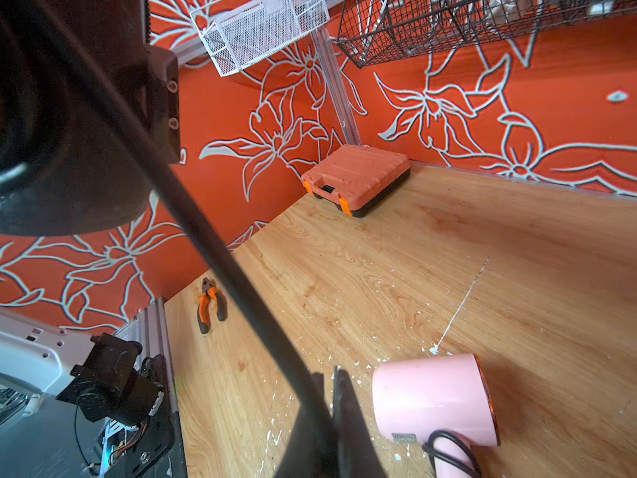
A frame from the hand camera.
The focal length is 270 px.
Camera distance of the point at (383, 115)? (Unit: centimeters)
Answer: 74.3 cm
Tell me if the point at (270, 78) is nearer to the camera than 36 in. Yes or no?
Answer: yes
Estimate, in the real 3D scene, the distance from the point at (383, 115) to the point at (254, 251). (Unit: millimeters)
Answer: 504 mm
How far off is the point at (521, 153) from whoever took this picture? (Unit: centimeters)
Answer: 50.2 cm
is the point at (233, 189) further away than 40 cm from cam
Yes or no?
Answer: yes
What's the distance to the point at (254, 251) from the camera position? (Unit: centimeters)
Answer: 71.6 cm
